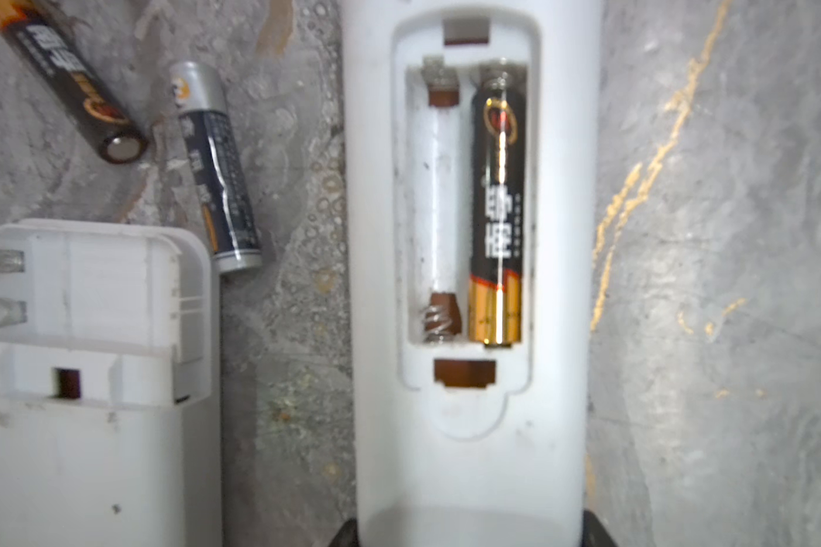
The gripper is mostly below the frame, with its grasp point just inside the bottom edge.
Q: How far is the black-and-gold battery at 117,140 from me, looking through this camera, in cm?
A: 8.8 centimeters
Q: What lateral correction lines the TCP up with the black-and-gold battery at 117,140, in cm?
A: left: 7.7 centimeters
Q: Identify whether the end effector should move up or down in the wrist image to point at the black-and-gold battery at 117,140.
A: up
